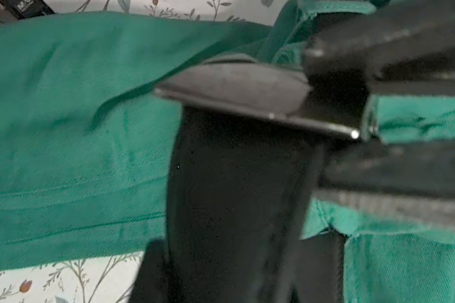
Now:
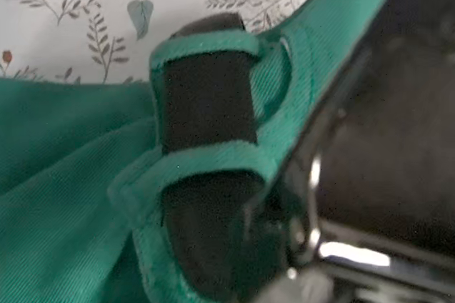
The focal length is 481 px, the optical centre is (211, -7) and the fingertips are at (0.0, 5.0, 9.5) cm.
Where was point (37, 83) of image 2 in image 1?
[172, 20]
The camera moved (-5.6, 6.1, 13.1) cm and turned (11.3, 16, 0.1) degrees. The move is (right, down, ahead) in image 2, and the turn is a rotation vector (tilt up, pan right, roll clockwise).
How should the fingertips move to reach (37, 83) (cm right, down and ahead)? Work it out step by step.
In image 1: (172, 20)
Lens distortion: small, but non-square pixels can throw off triangulation
Depth ≈ 27.4 cm
Right of the camera ≈ -9.9 cm
Down from the camera ≈ 4.8 cm
Offset = (right, down, depth) - fingertips = (-9.9, 4.8, 27.4) - (0.0, 5.0, 9.5) = (-9.9, -0.2, 17.9) cm
Between the fingers? no
